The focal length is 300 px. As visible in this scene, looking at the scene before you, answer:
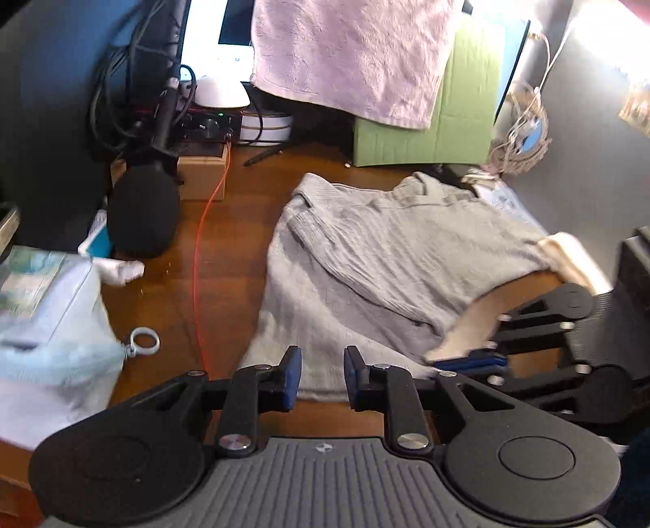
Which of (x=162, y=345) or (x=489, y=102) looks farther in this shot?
(x=489, y=102)

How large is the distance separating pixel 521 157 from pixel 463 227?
35.6 centimetres

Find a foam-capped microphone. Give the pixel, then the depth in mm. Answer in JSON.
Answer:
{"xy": [142, 211], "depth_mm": 202}

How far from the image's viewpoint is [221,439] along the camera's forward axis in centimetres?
5.9

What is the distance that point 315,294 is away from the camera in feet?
0.786

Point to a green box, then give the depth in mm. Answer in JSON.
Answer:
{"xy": [447, 114], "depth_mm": 441}

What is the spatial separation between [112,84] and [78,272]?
0.213 m

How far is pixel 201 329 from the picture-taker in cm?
20.0

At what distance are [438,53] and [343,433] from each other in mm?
516

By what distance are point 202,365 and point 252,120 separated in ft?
1.257

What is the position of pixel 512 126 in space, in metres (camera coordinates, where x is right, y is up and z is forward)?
(0.421, 0.352, 0.514)

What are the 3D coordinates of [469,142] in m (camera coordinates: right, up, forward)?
(0.278, 0.271, 0.489)

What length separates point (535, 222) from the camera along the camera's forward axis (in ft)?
1.824

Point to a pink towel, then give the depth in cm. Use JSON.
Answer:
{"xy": [354, 53], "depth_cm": 33.6}

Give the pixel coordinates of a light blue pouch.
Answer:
(53, 325)

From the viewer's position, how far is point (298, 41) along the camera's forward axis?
315 mm

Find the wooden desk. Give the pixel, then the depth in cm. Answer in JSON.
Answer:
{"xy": [236, 228], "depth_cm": 28.8}

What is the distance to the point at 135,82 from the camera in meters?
0.226

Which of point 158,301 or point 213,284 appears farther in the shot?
point 213,284

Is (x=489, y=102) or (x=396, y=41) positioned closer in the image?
(x=396, y=41)

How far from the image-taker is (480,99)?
16.94 inches

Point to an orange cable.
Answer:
(195, 276)

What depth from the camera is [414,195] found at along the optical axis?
404mm
